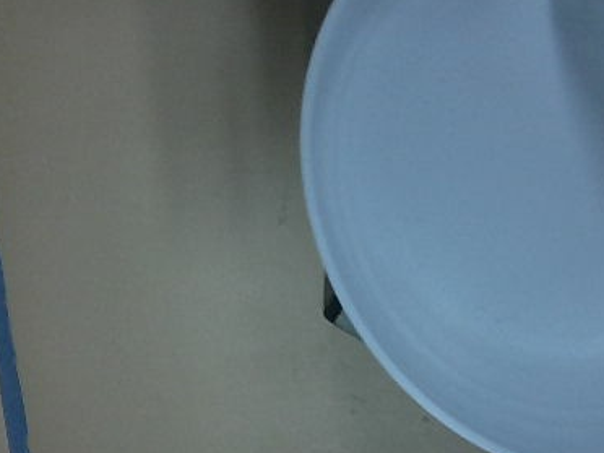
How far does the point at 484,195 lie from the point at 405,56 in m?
0.06

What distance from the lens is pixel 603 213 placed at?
287mm

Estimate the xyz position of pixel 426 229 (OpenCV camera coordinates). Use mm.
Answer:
(47, 1, 286)

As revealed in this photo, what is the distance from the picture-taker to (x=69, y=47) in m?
0.31

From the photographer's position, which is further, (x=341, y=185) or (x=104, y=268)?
(x=104, y=268)

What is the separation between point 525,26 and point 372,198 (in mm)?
85

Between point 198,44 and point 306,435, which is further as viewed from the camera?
point 306,435

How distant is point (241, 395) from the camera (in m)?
0.34

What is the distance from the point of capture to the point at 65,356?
33.8 cm

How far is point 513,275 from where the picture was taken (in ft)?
0.95

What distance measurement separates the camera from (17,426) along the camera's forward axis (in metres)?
0.35

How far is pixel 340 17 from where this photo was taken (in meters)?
0.24

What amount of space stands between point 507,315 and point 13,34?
0.23 metres

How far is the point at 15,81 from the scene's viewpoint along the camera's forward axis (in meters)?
0.31

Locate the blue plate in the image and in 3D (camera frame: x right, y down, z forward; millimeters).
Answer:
(570, 172), at (103, -21, 287)

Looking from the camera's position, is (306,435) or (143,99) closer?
(143,99)

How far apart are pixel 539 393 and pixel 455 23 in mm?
138

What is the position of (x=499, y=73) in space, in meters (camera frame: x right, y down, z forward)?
(0.074, -0.057, 0.279)
